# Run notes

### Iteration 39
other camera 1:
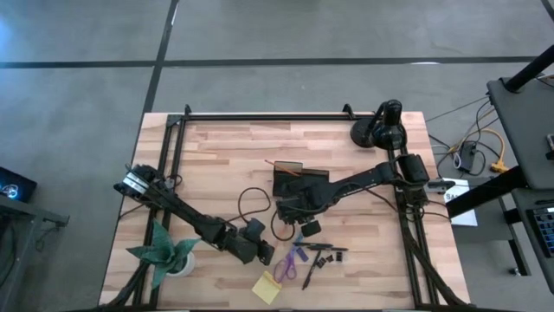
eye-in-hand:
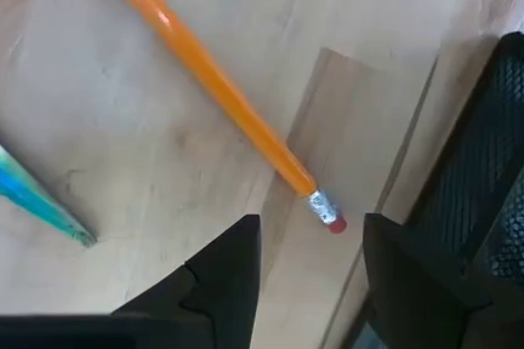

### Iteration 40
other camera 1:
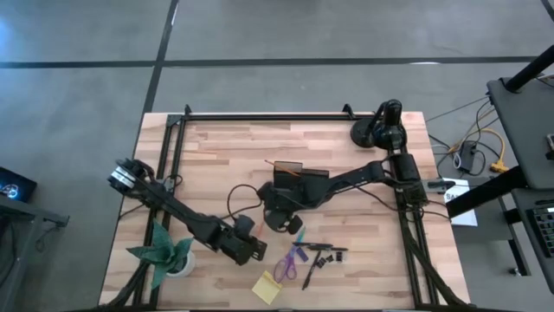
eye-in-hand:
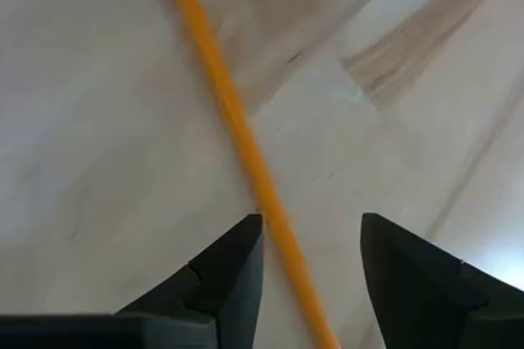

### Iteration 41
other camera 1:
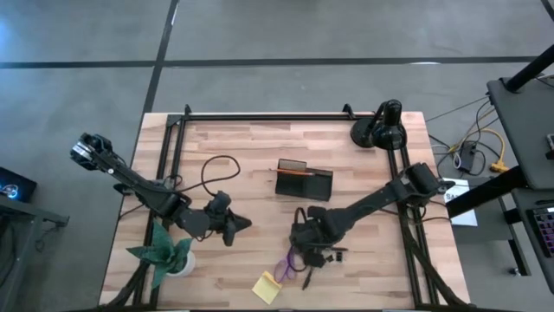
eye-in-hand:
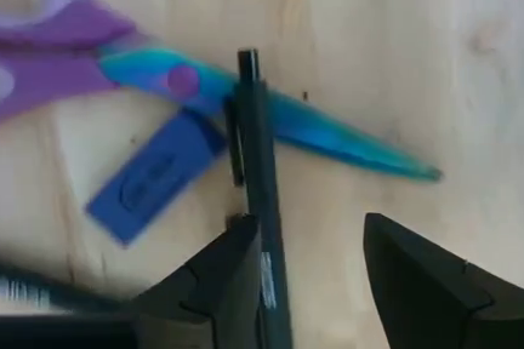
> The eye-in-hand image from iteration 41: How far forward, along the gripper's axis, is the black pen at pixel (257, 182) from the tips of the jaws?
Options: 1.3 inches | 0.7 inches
0.7 inches
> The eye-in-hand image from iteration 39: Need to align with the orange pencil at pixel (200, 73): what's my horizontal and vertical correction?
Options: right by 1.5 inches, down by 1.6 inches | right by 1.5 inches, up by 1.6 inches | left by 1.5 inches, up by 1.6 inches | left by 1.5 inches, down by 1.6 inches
left by 1.5 inches, up by 1.6 inches
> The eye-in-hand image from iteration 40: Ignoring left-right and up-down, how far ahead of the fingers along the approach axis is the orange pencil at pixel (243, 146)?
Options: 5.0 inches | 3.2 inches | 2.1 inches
2.1 inches
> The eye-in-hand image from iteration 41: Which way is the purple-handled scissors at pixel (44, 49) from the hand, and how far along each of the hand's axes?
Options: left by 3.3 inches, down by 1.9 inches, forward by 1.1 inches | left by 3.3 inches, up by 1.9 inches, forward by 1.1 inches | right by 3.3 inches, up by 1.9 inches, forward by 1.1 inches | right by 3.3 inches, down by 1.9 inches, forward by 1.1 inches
left by 3.3 inches, up by 1.9 inches, forward by 1.1 inches
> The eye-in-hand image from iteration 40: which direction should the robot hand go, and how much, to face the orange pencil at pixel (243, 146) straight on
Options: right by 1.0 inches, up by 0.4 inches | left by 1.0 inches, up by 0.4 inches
left by 1.0 inches, up by 0.4 inches
